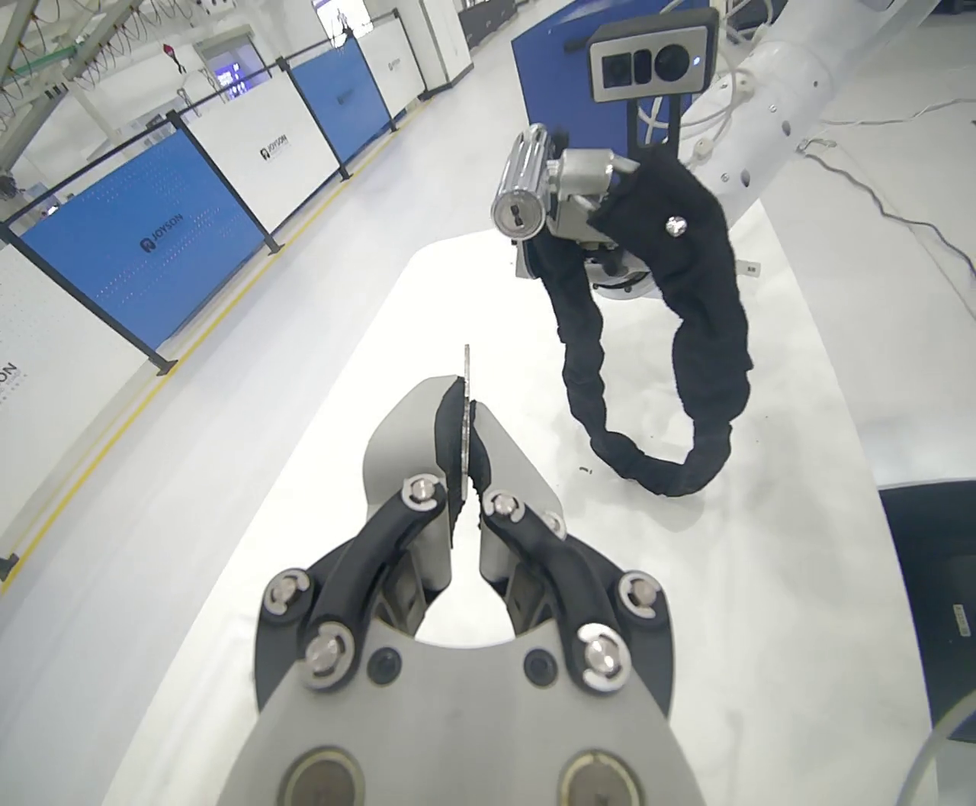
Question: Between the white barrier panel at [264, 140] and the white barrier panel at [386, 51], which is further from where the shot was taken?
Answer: the white barrier panel at [386, 51]

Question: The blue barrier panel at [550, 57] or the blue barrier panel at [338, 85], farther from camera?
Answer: the blue barrier panel at [338, 85]

